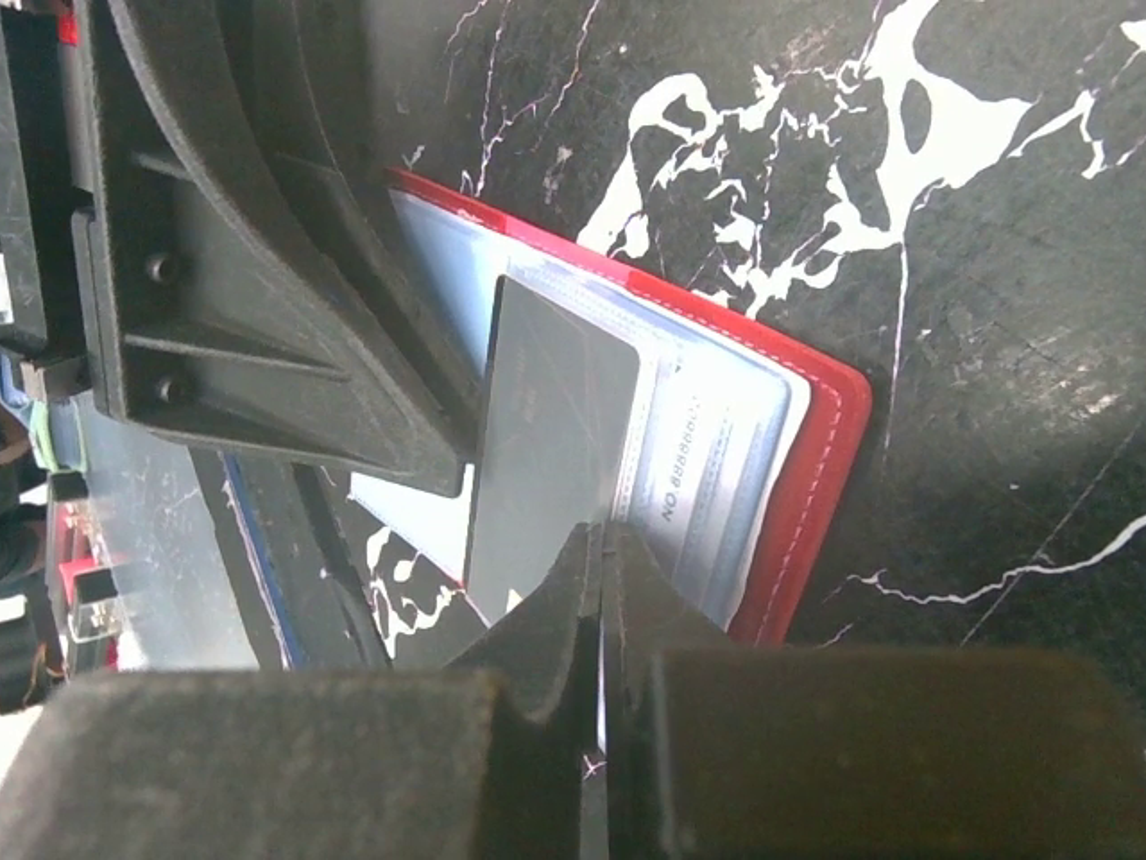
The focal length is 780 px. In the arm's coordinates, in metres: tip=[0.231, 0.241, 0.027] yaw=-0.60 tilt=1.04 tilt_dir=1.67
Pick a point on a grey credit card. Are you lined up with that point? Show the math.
Grey credit card: at (564, 368)
Going straight down, the gripper lands at: (667, 520)
Gap right in the picture: about -0.015 m
Gap up in the picture: about 0.032 m
Picture right, in the arm's axes = (cos(yaw), sin(yaw)) = (cos(-0.60), sin(-0.60)) = (0.825, -0.565)
Picture up, in the arm's axes = (-sin(yaw), cos(yaw)) = (0.565, 0.825)
Move = gap right * picture right + gap up * picture up = -0.015 * (0.825, -0.565) + 0.032 * (0.565, 0.825) = (0.006, 0.035) m
Goal = tip + move = (0.231, 0.241) + (0.006, 0.035) = (0.237, 0.276) m
Distance to move = sqrt(0.006^2 + 0.035^2) = 0.036 m
Lined up (within 0.02 m)? 0.036 >= 0.02, so no
